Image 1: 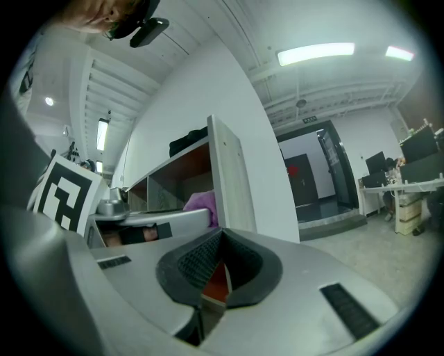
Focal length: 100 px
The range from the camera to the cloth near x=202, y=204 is 139 mm.
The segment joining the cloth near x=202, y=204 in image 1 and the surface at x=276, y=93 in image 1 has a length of 2294 mm.
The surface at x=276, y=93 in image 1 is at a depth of 1489 mm.
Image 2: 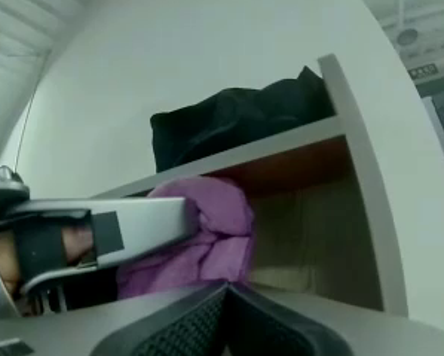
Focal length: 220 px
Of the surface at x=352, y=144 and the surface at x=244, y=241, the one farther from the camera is the surface at x=244, y=241.
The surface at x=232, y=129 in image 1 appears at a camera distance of 304 mm.
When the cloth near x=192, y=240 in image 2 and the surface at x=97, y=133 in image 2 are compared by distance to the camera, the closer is the cloth near x=192, y=240 in image 2.
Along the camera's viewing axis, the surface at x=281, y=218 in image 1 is 200 mm out.
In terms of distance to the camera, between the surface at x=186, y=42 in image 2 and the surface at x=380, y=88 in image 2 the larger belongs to the surface at x=186, y=42 in image 2.
